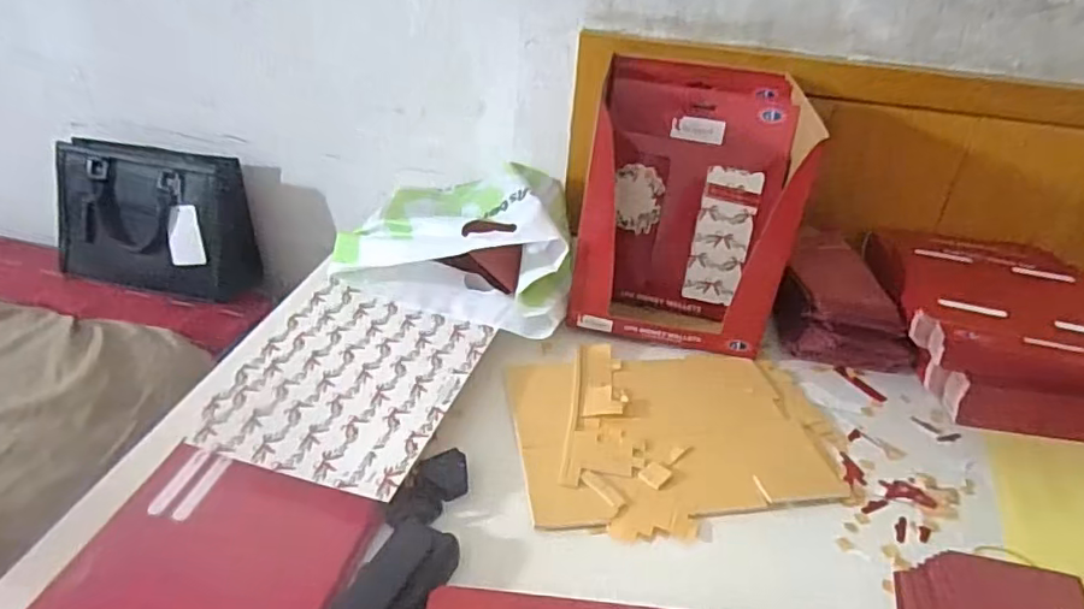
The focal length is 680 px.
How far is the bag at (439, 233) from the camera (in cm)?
77.4
